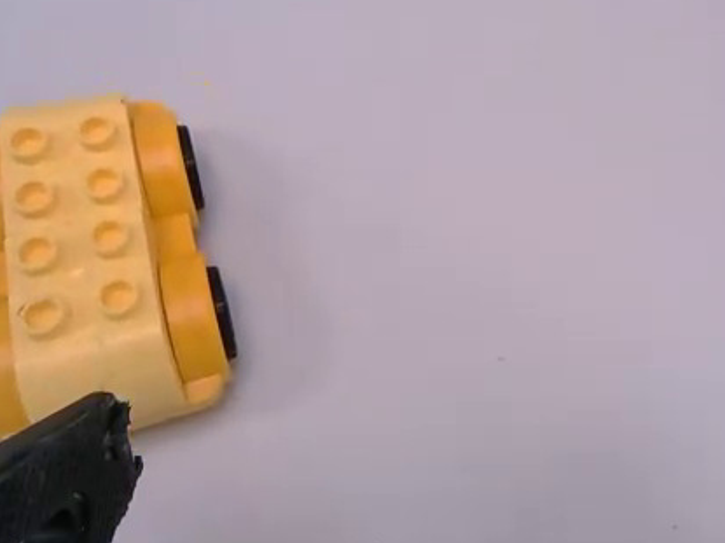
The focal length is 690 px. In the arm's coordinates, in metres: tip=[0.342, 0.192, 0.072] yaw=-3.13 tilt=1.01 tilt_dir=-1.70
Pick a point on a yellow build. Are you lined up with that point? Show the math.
Yellow build: at (77, 194)
Where the gripper would land if lowered vertically: (379, 507)
Gap right in the image: about -0.084 m
Gap up in the image: about 0.065 m
Image right, in the arm's axes = (cos(yaw), sin(yaw)) = (cos(-3.13), sin(-3.13)) = (-1.000, -0.012)
Image up, in the arm's axes = (-sin(yaw), cos(yaw)) = (0.012, -1.000)
Move = gap right * image right + gap up * image up = -0.084 * (-1.000, -0.012) + 0.065 * (0.012, -1.000) = (0.085, -0.064) m
New position = tip + move = (0.342, 0.192) + (0.085, -0.064) = (0.427, 0.128) m
Length of the move = sqrt(0.085^2 + (-0.064)^2) = 0.106 m
Lined up (within 0.02 m)? 0.106 >= 0.02, so no
